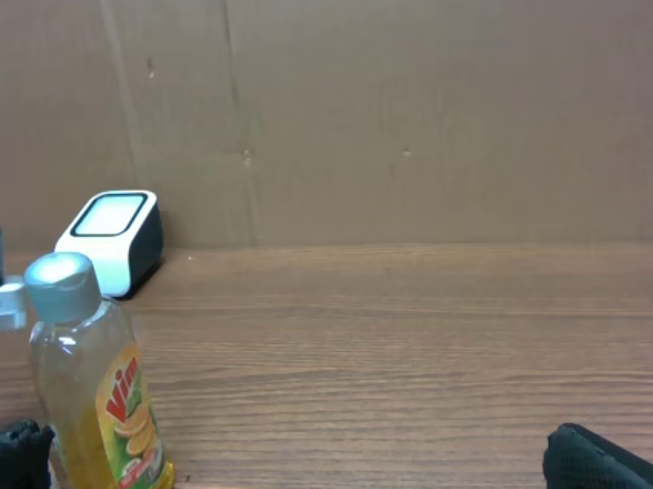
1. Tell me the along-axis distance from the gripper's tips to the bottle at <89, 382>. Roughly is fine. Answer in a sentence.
Looking down the gripper's axis, the fingertips are behind the bottle at <89, 382> by 128 millimeters.
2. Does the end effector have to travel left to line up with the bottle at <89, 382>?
yes
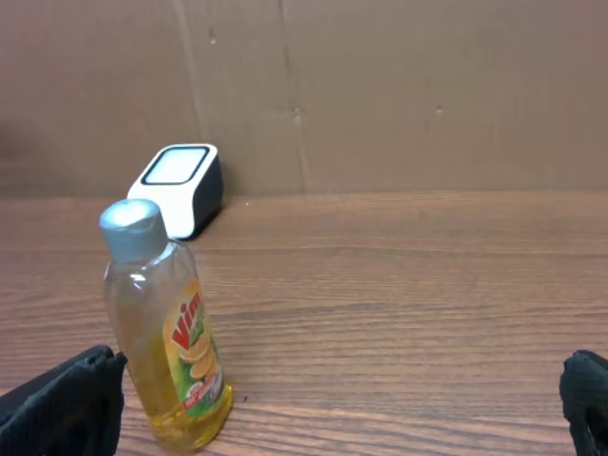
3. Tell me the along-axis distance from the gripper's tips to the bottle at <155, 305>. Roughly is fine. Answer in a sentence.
Looking down the gripper's axis, the fingertips are behind the bottle at <155, 305> by 129 millimeters.
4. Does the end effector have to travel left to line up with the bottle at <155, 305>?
yes
